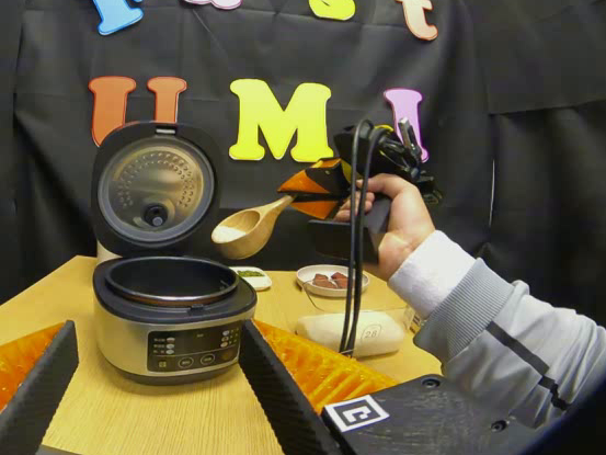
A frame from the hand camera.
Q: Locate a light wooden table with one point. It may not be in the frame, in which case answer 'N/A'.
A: 153,424
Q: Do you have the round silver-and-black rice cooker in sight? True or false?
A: True
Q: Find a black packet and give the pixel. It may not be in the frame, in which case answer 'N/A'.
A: N/A
